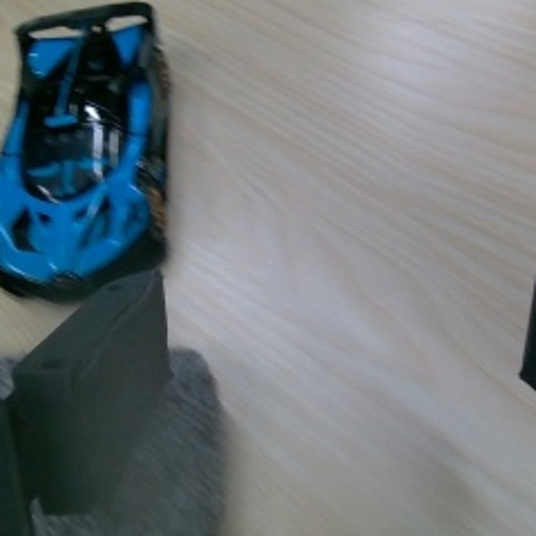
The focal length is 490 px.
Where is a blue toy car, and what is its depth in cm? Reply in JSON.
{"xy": [72, 206], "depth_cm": 18.0}
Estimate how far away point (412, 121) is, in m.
0.222
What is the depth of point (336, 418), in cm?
15.1
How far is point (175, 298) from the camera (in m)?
0.180
